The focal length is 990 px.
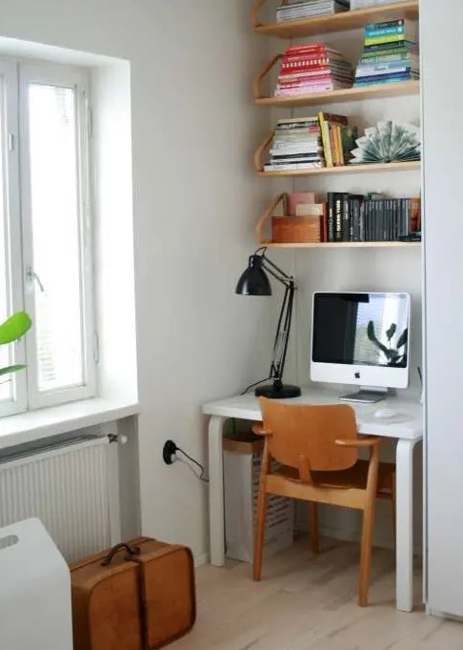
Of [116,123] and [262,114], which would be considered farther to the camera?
[262,114]

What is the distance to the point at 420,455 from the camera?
420cm

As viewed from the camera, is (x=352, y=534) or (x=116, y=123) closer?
(x=116, y=123)

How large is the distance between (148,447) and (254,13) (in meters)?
1.93

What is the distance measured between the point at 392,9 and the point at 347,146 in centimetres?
58

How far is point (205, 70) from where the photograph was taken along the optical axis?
4138 millimetres

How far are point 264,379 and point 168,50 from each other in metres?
1.54

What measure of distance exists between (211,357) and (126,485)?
0.68 m

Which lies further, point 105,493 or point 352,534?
point 352,534

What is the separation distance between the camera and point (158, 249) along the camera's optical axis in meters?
3.95

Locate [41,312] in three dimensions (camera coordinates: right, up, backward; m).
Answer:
(-0.72, 0.05, -3.77)

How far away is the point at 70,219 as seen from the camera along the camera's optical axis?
387 centimetres

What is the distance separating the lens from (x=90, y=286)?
394cm

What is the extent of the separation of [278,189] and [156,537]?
1681 mm

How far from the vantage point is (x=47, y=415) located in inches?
145

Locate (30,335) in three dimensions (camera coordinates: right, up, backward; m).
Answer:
(-0.75, -0.04, -3.72)

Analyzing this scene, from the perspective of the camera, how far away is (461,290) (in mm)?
3458

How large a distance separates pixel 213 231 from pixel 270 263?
0.31m

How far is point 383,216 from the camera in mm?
4076

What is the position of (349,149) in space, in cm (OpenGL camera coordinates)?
(50, 74, -418)

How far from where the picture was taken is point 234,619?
12.0 ft
